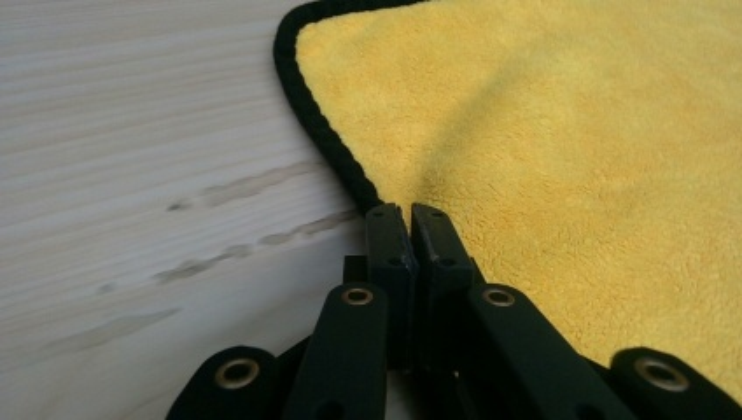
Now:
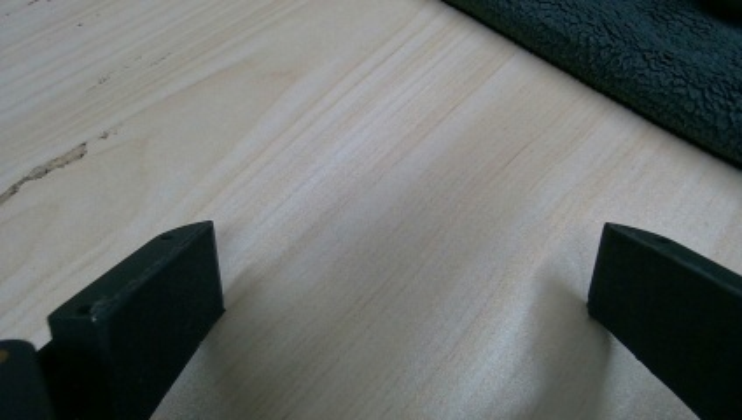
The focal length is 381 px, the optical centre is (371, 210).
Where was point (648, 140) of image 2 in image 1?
out of view
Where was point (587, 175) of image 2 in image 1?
out of view
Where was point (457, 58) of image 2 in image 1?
[723, 233]
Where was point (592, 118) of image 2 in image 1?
out of view
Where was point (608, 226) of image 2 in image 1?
on the gripper
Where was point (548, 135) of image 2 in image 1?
out of view
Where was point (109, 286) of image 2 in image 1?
on the gripper
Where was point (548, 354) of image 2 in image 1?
out of view
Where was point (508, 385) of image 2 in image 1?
out of view
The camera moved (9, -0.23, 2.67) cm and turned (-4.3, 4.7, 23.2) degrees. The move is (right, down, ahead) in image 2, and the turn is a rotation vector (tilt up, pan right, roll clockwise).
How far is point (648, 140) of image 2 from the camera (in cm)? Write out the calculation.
Match in image 1: out of view, so can't triangulate
Estimated depth ~ 12.0 cm
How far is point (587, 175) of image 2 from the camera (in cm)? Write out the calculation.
Match in image 1: out of view, so can't triangulate
Estimated depth ~ 11.5 cm
